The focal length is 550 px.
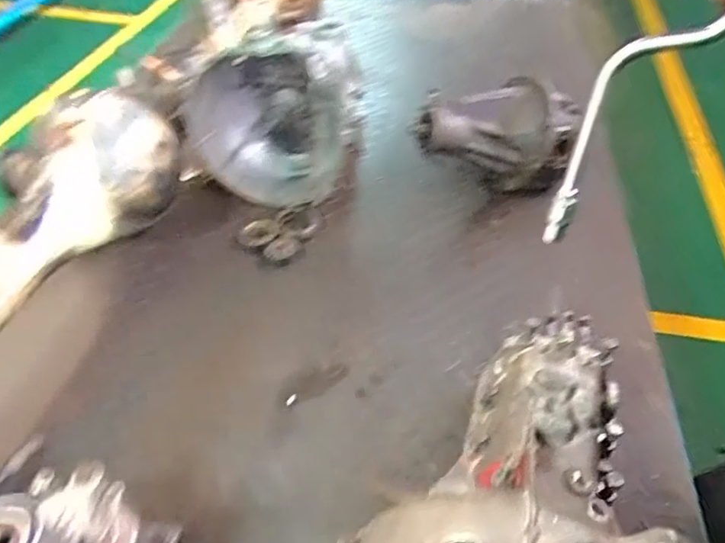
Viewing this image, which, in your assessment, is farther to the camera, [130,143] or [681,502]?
[130,143]

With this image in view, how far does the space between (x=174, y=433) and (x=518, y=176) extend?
664mm

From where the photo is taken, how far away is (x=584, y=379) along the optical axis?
1.625ft

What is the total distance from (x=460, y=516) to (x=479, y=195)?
0.662 m

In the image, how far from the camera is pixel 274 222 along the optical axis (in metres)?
0.914

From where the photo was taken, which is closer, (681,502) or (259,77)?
(681,502)

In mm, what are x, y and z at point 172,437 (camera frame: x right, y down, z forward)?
(-228, 200, 664)

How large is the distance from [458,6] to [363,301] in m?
1.453

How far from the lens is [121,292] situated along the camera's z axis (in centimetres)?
81.1

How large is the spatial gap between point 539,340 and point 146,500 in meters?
0.444

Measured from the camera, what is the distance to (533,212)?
35.83 inches

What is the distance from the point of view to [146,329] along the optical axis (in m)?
0.782

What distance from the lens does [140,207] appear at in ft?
2.678

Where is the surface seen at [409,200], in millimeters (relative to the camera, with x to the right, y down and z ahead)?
(83, -124, 969)

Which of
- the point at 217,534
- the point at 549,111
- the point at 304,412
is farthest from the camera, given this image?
the point at 549,111

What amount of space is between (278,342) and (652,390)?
48.7 centimetres

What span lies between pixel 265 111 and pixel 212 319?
403 mm

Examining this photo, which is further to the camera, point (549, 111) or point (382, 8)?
point (382, 8)

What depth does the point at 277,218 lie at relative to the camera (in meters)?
0.918

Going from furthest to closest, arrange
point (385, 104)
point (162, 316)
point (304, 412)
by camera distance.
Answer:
point (385, 104) → point (162, 316) → point (304, 412)

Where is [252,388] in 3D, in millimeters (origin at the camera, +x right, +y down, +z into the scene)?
(-144, 153, 720)

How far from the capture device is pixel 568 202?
469 mm

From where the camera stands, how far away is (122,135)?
0.797 m
